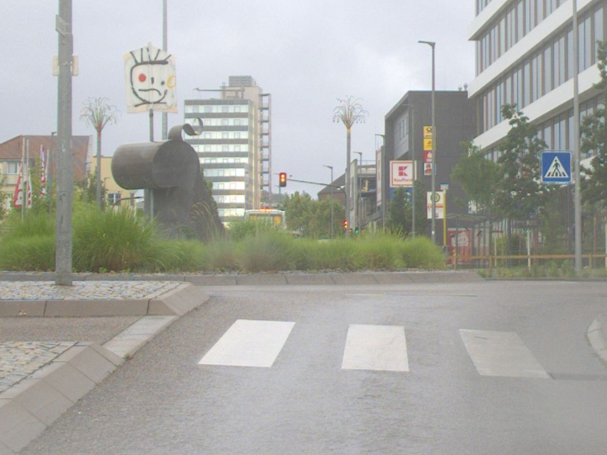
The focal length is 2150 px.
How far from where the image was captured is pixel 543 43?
52512 millimetres

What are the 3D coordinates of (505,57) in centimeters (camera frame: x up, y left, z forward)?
(413, -493, 5242)

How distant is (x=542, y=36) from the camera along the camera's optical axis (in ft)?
172

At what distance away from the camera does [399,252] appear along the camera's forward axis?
34446 mm

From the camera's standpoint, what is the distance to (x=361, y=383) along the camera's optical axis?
14.5m

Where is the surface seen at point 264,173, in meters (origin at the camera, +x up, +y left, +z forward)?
(0.25, 0.18, 9.86)

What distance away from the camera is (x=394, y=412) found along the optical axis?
12.9 meters

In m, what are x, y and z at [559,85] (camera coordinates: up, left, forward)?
(3.47, -6.28, 52.48)

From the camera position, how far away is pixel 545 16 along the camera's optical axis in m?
52.0

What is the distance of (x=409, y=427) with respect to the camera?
41.7 feet

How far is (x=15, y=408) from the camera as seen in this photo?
9865mm

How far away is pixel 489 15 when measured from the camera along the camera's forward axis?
2068 inches
